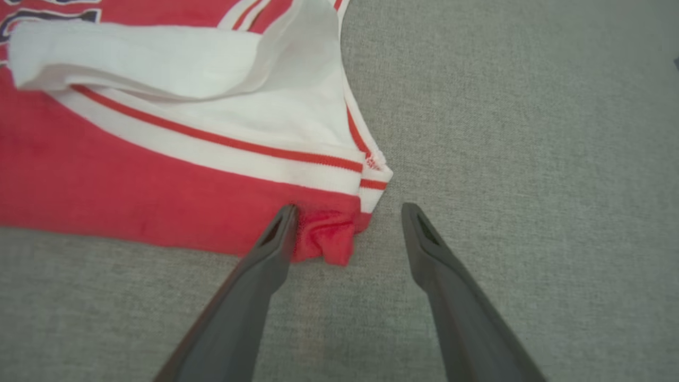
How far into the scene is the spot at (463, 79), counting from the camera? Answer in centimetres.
14.9

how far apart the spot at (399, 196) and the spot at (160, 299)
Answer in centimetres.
10.8

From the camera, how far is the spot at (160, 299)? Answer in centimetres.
10.0

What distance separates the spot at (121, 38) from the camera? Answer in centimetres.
12.0

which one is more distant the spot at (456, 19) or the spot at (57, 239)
spot at (456, 19)

